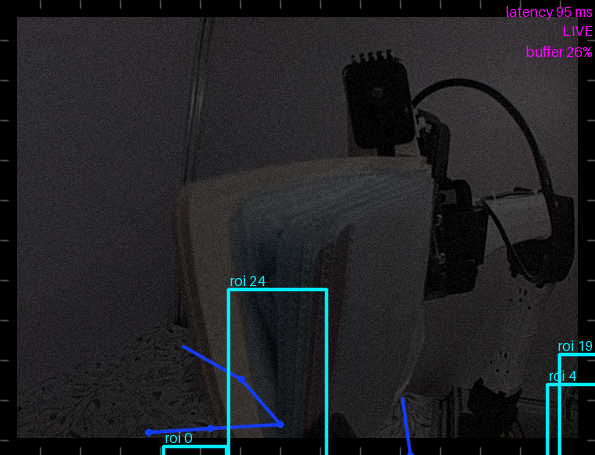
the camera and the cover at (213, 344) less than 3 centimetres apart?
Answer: No.
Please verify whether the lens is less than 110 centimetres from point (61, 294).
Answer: Yes.
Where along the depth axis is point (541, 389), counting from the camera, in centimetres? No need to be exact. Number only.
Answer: 69
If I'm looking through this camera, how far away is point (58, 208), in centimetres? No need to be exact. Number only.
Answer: 58
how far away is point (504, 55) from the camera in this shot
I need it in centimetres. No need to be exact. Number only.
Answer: 65
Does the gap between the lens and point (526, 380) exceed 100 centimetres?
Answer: No.
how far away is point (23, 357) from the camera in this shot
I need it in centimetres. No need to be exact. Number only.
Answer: 52
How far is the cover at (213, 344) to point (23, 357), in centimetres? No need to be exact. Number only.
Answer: 71
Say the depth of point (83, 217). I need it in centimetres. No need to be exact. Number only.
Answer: 64
